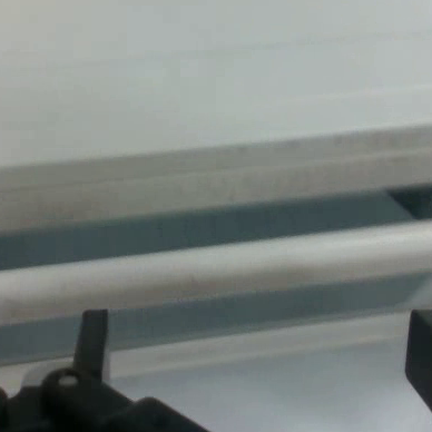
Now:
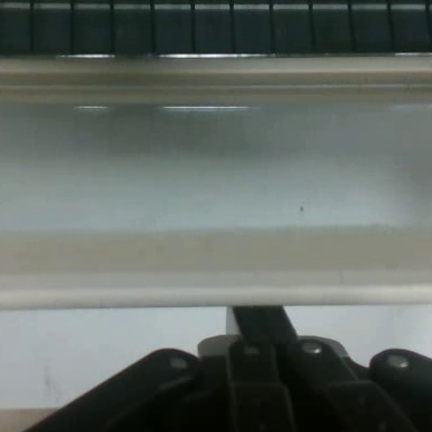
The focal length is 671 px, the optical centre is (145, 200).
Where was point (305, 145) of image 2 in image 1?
[251, 395]
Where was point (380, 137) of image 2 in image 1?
[305, 381]
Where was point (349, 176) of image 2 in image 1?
[288, 417]
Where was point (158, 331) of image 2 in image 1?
out of view
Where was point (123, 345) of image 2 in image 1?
out of view
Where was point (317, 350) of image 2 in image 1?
on the gripper
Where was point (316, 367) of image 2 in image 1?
on the gripper
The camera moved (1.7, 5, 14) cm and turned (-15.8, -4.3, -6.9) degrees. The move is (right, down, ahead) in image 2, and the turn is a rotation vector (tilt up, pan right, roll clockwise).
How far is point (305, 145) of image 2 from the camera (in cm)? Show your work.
Match in image 1: (251, 395)
Lens distortion: small
Corrected for the turn = (251, 395) rotated by (15.8, 4.3, 6.9) degrees = (285, 220)
Disparity in y = 220 − 145 = 75 px
Pixels from centre = 220 − 200 = 20 px
Depth = (focal length × move down − pixels from centre × move ahead) / disparity = (671 × 5 − 20 × 14) / 75 = (3355 − 280) / 75 = 3075 / 75 = 41.0 cm
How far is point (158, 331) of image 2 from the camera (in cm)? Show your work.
Match in image 1: out of view, so can't triangulate
Estimated depth ≈ 38.0 cm
